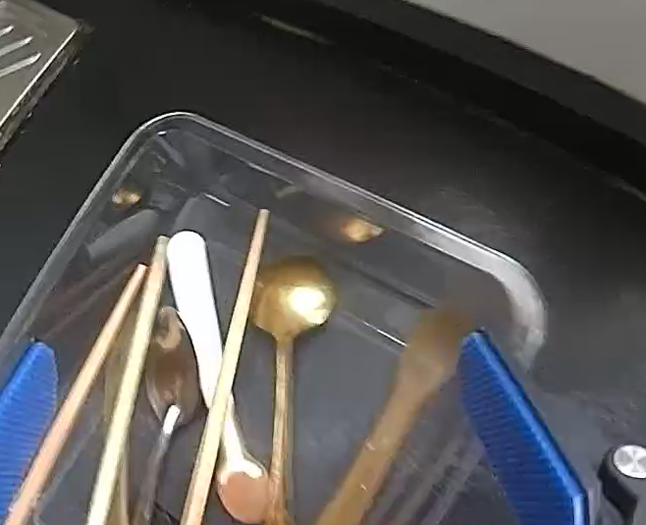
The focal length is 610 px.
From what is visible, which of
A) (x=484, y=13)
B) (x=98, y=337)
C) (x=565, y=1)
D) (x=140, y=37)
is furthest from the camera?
(x=140, y=37)

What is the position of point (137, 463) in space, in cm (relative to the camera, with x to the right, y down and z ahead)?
(-8.7, 10.0, 27.3)

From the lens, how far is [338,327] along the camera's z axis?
10.61 inches

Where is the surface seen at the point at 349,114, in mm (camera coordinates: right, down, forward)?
(14, -76, 306)

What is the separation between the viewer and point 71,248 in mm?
272

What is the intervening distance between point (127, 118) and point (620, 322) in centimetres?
29.4

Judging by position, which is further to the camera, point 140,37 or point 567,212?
point 140,37

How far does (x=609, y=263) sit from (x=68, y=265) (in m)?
0.252

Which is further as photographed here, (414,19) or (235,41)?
(235,41)

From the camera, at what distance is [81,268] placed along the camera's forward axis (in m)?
0.279

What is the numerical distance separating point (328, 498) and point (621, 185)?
193 mm

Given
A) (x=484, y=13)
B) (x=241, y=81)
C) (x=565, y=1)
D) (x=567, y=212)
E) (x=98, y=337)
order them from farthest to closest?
(x=241, y=81)
(x=98, y=337)
(x=567, y=212)
(x=484, y=13)
(x=565, y=1)

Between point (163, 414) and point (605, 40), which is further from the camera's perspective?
point (163, 414)

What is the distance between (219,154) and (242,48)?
3.71 inches

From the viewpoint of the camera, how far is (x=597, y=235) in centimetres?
25.6

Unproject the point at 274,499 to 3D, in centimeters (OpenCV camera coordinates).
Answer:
(-1.9, 10.3, 24.6)

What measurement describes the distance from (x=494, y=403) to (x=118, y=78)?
329mm

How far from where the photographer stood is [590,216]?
10.21 inches

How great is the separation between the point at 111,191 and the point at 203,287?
0.210ft

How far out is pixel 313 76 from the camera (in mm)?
318

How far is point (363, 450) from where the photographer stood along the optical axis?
0.250 m

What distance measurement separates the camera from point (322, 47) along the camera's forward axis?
32.1cm

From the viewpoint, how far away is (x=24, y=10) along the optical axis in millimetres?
398
